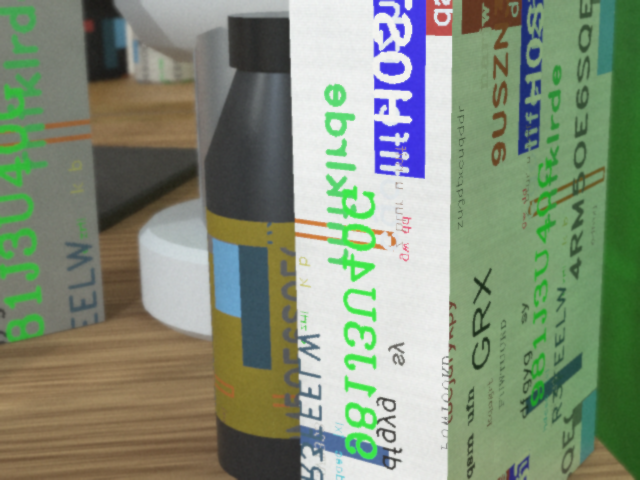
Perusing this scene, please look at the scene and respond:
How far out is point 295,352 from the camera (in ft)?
0.93

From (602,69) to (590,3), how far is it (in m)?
0.02

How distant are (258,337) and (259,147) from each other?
0.163ft

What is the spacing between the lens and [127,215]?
0.60 meters

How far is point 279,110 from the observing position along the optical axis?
274 mm

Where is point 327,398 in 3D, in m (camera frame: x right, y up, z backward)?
(0.002, -0.035, -0.245)

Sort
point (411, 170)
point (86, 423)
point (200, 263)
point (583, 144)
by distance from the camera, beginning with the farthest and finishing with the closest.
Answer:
point (200, 263)
point (86, 423)
point (583, 144)
point (411, 170)

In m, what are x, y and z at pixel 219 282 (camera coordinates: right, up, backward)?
(-0.027, -0.011, -0.289)

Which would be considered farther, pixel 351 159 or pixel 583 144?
pixel 583 144

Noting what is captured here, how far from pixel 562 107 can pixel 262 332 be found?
0.09 m

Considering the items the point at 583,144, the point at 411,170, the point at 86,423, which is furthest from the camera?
the point at 86,423

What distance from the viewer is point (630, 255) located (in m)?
0.82

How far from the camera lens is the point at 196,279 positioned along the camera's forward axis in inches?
15.74

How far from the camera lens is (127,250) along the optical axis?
0.54 meters

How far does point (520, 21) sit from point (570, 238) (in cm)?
6.5

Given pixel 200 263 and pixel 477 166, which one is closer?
pixel 477 166

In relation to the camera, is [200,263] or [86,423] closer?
[86,423]

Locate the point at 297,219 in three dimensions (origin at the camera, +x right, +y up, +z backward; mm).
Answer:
(-5, 4, -238)

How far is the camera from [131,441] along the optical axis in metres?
0.33

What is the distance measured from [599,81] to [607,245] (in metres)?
0.61

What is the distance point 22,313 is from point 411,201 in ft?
0.76

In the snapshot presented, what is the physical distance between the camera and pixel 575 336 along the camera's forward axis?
28.7cm

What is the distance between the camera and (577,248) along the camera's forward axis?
280 mm
